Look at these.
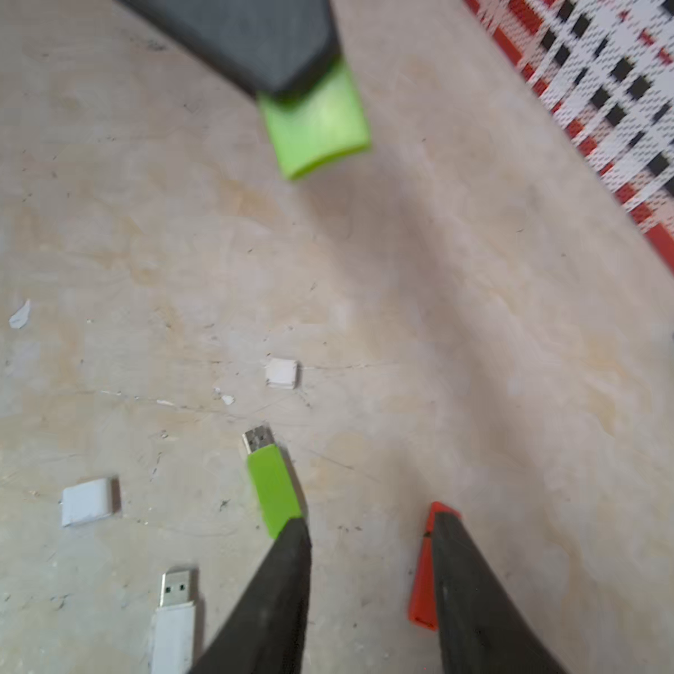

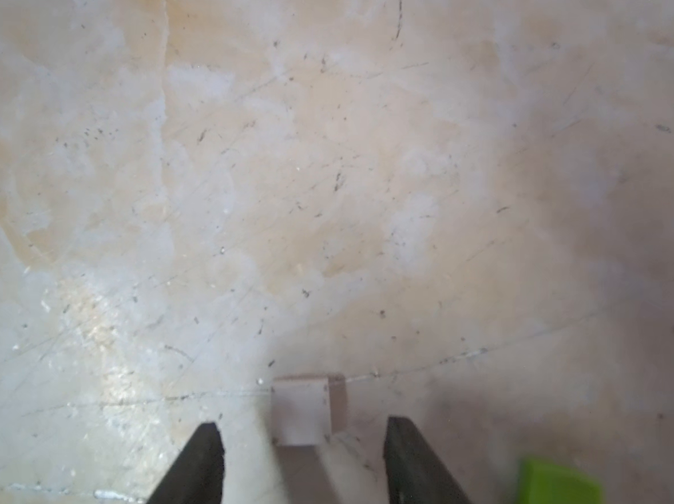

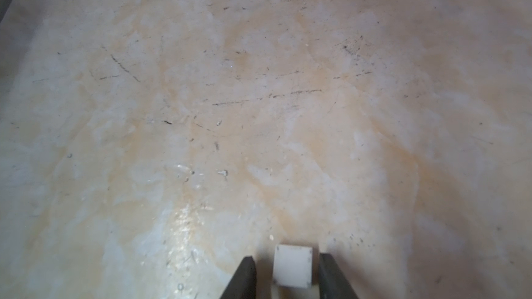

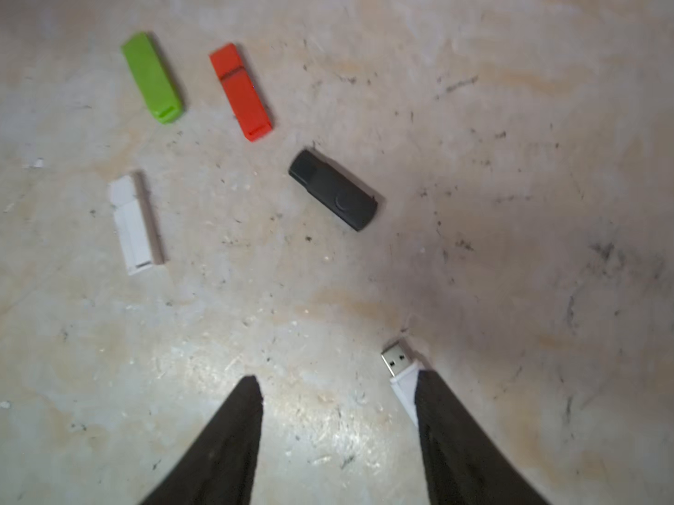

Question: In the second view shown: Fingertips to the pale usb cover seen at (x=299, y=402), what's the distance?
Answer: 0.8 inches

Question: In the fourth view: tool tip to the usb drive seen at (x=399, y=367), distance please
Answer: 3.0 inches

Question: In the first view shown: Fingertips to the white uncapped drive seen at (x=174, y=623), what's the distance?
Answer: 5.3 inches

